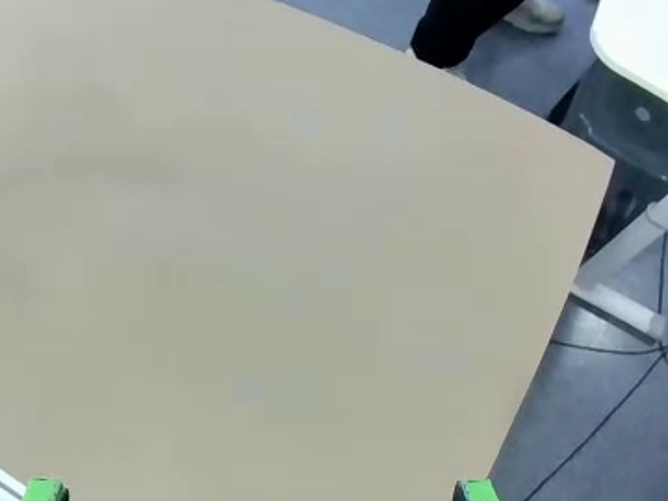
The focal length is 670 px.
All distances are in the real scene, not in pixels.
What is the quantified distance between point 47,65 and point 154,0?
0.152 meters

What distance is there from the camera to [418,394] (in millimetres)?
620

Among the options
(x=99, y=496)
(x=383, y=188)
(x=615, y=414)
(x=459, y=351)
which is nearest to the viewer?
(x=99, y=496)

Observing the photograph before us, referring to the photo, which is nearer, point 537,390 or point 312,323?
point 312,323

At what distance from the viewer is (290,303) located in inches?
25.29

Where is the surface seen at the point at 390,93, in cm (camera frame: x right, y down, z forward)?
(6.4, -17.3, 72.9)

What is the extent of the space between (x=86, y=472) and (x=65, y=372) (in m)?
0.100

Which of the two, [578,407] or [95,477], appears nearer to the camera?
[95,477]

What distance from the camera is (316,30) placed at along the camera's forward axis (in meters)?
0.754

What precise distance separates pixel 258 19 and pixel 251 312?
0.351m

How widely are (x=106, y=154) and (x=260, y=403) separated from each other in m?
0.312

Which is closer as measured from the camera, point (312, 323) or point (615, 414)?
point (312, 323)

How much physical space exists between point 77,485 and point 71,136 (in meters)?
0.372

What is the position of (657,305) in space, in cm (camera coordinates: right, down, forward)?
(84.8, 12.9, 161.6)

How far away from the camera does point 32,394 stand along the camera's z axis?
0.598 metres

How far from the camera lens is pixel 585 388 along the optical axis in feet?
5.049

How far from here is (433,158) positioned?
70.4 centimetres

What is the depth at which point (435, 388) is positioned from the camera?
2.044 ft

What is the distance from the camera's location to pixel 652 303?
1618 mm

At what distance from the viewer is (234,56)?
735 millimetres

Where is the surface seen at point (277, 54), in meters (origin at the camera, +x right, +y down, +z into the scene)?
(-0.061, -0.222, 0.739)

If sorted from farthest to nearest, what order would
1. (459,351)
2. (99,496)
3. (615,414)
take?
1. (615,414)
2. (459,351)
3. (99,496)

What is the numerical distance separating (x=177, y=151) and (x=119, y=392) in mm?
258
